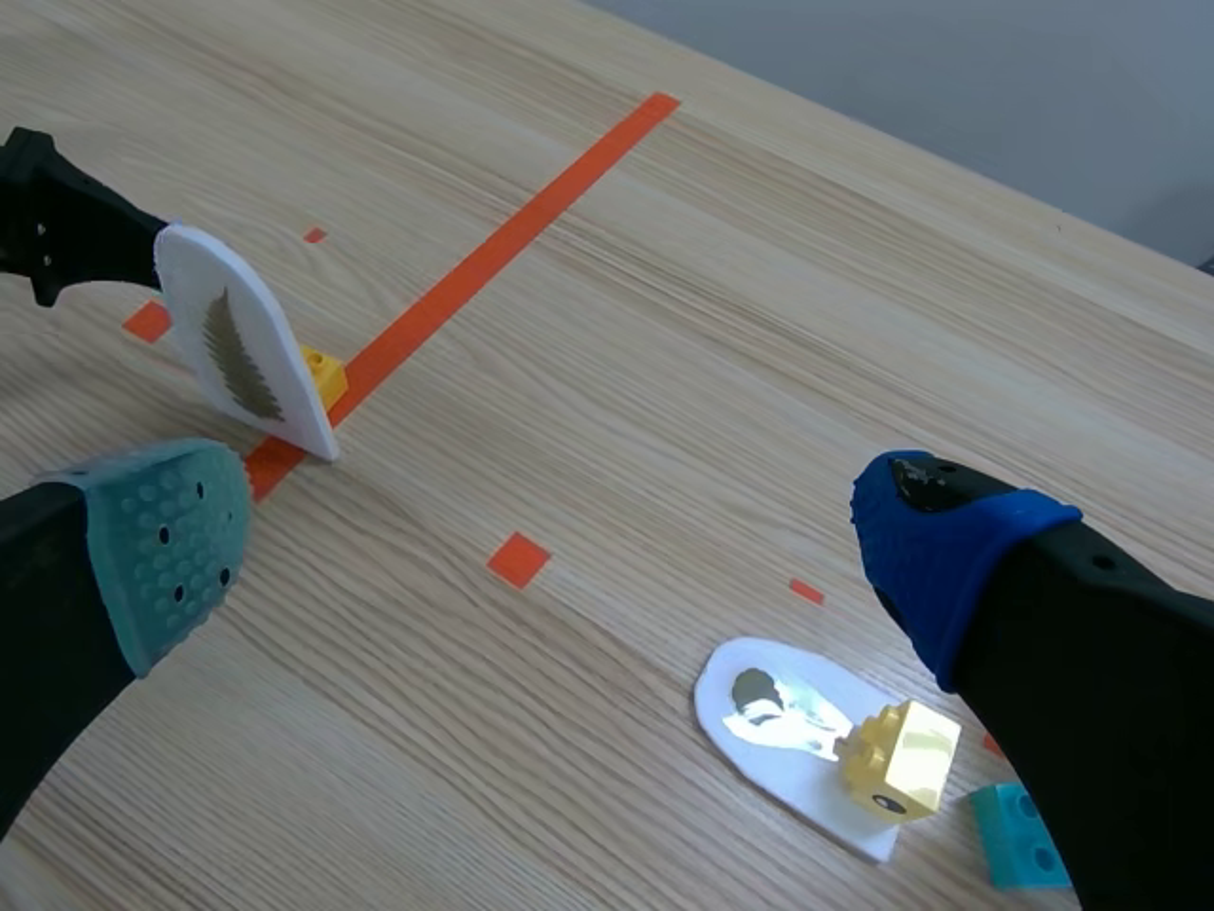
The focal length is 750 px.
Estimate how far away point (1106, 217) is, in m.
1.325
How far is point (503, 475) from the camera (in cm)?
33.0
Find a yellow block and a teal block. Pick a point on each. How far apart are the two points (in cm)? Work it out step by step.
Yellow block: at (896, 760), depth ≈ 24.7 cm
Teal block: at (1021, 855), depth ≈ 25.1 cm
Offset in the image plane ≈ 5.8 cm
Depth offset = 25.1 - 24.7 = 0.4 cm
Total distance = sqrt(offset in the image plane^2 + depth offset^2) = sqrt(5.8^2 + 0.4^2) = 5.8 cm
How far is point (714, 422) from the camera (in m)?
0.358
